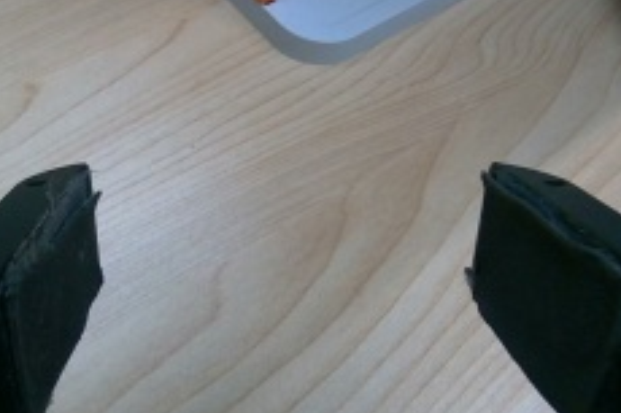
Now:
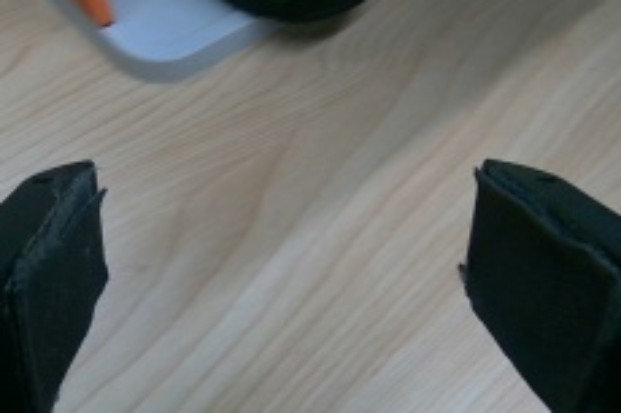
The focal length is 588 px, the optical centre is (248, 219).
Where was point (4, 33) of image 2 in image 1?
[161, 5]
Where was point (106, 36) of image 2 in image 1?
[267, 13]
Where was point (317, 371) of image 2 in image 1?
[488, 370]
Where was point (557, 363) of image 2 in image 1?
on the gripper
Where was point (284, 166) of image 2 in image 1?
[446, 157]
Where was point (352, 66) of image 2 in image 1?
[509, 57]
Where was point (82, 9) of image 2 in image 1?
out of view
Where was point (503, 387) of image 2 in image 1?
out of view
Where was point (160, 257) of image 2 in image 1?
[327, 243]
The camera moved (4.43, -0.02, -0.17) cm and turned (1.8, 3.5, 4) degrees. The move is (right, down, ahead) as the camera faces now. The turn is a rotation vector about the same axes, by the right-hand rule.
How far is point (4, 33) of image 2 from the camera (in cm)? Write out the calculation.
Match in image 1: (161, 5)
Lens distortion: small
Without the rotation = (161, 5) rotated by (-1.8, -3.5, -4) degrees = (111, 31)
Disparity in x = 111 − 4 = 107 px
Pixels from centre = 111 − 248 = -137 px
Depth = (focal length × move right − pixels from centre × move ahead) / disparity = (588 × 4.43 − (-137) × (-0.17)) / 107 = (2604.84 − 23.29) / 107 = 2581.55 / 107 = 24.1 cm
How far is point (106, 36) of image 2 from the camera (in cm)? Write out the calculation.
Match in image 1: (267, 13)
Lens distortion: small
Without the rotation = (267, 13) rotated by (-1.8, -3.5, -4) degrees = (217, 34)
Disparity in x = 217 − 106 = 111 px
Pixels from centre = 217 − 248 = -31 px
Depth = (focal length × move right − pixels from centre × move ahead) / disparity = (588 × 4.43 − (-31) × (-0.17)) / 111 = (2604.84 − 5.27) / 111 = 2599.57 / 111 = 23.4 cm
